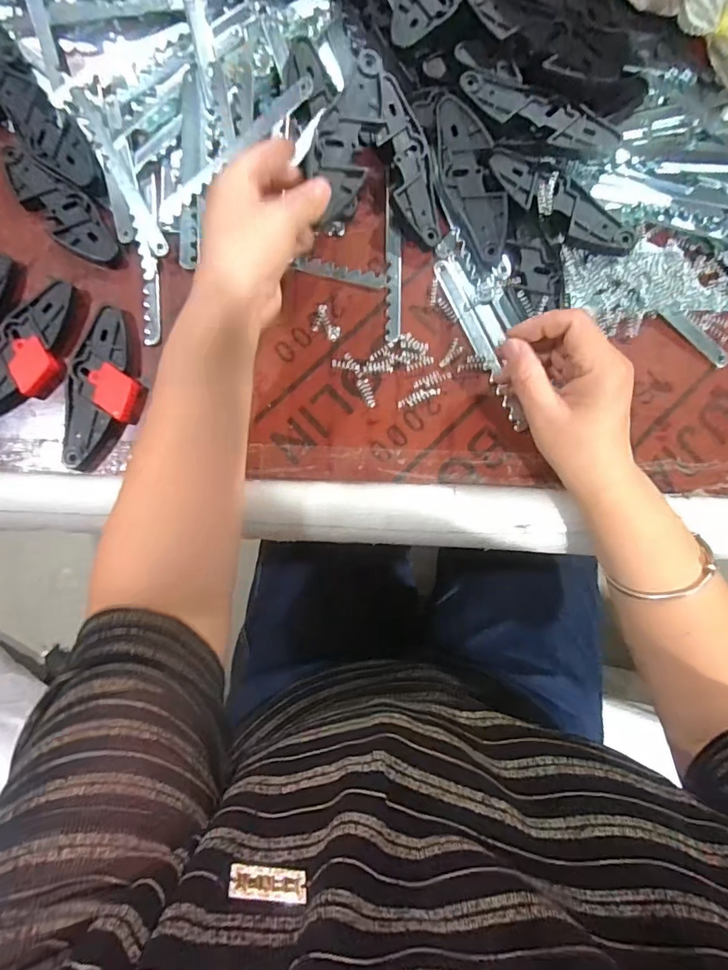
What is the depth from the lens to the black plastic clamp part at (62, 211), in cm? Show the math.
Opposite edges: (3, 149), (117, 263)
Actual size across the view ~ 12.5 cm
Apparent size = sqrt((117 - 3)**2 + (263 - 149)**2) = 161 px
Focal length ~ 500 px
Depth = focal length * actual size / apparent size = 500 * 12.5 / 161 = 38.8 cm
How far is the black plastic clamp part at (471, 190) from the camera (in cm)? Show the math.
Opposite edges: (447, 92), (492, 265)
Actual size across the view ~ 13.7 cm
Apparent size = sqrt((492 - 447)**2 + (265 - 92)**2) = 179 px
Depth = focal length * actual size / apparent size = 500 * 13.7 / 179 = 38.3 cm
